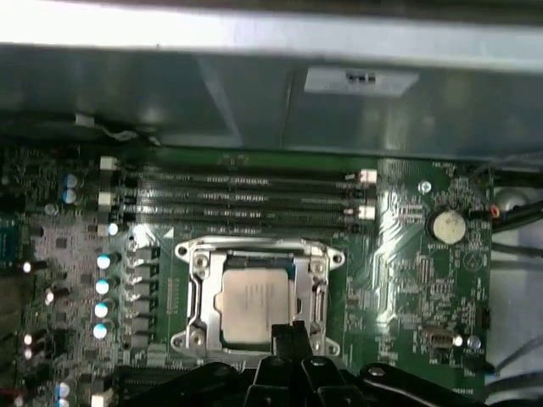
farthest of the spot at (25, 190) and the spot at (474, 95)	the spot at (25, 190)
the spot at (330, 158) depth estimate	204 millimeters
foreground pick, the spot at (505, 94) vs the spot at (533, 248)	the spot at (505, 94)
